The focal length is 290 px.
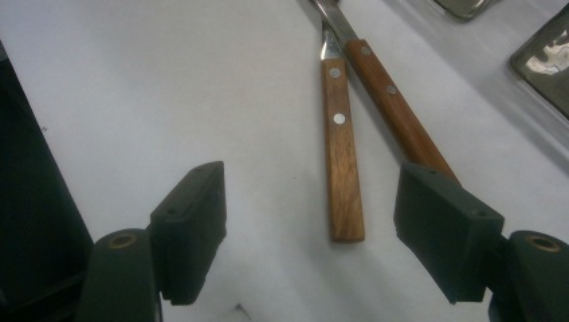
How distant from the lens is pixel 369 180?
0.499 feet

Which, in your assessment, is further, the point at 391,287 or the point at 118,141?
the point at 118,141

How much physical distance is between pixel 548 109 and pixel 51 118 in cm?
28.1

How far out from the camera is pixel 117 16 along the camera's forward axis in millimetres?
189

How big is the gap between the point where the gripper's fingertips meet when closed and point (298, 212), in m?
0.041

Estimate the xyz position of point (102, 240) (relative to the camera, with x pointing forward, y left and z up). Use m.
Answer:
(0.065, 0.040, -0.018)

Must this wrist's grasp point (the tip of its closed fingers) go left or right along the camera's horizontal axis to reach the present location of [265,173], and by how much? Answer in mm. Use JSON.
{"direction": "left", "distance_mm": 19}

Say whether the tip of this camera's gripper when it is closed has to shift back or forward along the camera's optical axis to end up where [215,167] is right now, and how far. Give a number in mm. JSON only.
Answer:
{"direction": "back", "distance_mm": 20}

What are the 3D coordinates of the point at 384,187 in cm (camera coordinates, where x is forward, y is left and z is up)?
(15.1, -5.2, -1.4)

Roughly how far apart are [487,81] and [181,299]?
0.191 meters

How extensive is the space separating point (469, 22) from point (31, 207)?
28.9 centimetres

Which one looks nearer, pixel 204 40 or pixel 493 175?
pixel 493 175

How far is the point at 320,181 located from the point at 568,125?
140mm

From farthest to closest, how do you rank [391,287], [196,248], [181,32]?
[181,32] > [391,287] > [196,248]

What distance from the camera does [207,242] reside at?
0.079 metres

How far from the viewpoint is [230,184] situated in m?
0.153

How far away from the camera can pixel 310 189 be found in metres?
0.151

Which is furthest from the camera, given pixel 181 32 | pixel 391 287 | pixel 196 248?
pixel 181 32

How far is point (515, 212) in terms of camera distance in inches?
5.72

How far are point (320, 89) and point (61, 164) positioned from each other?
14.9 cm

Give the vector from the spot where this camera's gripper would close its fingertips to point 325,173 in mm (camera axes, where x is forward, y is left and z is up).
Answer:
(42, -13, 0)

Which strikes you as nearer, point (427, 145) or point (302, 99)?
point (427, 145)

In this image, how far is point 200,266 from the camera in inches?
2.94

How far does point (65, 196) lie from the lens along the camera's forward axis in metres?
0.172

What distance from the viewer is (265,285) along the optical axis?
138 millimetres

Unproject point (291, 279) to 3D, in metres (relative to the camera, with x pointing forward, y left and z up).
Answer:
(0.139, -0.004, -0.057)

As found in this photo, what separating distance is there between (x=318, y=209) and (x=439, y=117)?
3.39 inches
